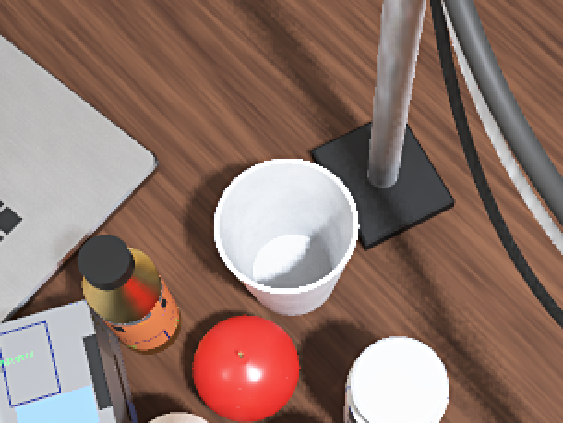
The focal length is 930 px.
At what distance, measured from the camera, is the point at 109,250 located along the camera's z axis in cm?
54.3

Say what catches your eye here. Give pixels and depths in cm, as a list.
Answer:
- jar [395,396]: 52.5 cm
- bottle [128,294]: 55.9 cm

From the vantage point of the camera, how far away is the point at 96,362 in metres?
0.576

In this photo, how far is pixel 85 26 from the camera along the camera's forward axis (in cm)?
76.7

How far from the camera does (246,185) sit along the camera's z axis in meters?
0.611

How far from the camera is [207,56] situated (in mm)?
751

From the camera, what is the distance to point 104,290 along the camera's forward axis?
21.74 inches

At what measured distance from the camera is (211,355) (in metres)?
0.599
